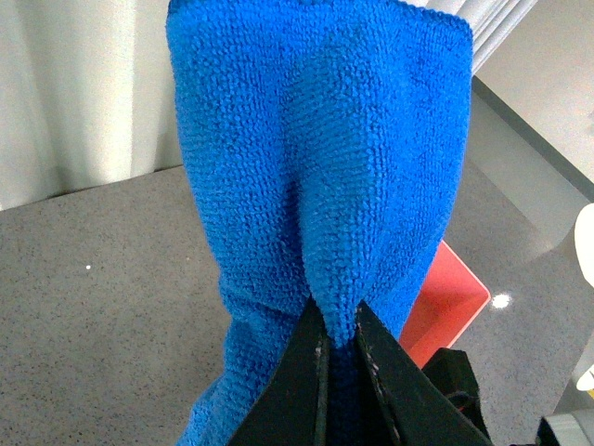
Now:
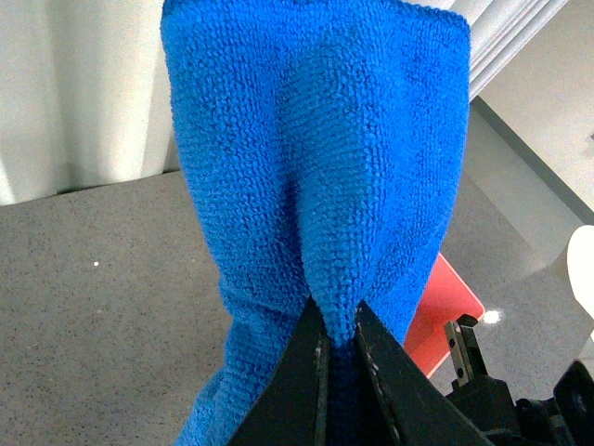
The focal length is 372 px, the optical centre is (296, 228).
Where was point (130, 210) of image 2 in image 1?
[121, 211]
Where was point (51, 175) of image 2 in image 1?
[39, 179]
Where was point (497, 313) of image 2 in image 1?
[503, 297]
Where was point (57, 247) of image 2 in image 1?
[47, 252]
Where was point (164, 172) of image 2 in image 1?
[155, 171]
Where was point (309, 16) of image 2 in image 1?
moved
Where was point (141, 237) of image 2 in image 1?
[134, 238]
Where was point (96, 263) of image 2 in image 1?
[88, 266]
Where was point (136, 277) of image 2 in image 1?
[130, 278]
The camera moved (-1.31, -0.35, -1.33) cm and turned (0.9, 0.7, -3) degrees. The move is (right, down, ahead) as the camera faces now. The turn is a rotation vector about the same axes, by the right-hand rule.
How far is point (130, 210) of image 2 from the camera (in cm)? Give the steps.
Match in image 1: (121, 211)
Lens distortion: small
With the camera's turn undone = (121, 211) rotated by (-0.9, -0.7, 3) degrees = (117, 207)
Disparity in x = 117 - 130 = -13 px
Pixels from centre = 117 - 296 = -179 px
Depth = (focal length * move right - pixels from centre * move ahead) / disparity = (372 * (-1.31) - (-179) * (-1.33)) / (-13) = (-487.32 - 238.07) / (-13) = -725.39 / (-13) = 55.8 cm
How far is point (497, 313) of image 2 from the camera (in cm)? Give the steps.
Match in image 1: (503, 297)
Lens distortion: small
With the camera's turn undone = (503, 297) rotated by (-0.9, -0.7, 3) degrees = (494, 313)
Disparity in x = 494 - 497 = -3 px, too small to triangulate
Depth by eye ~ 74.0 cm
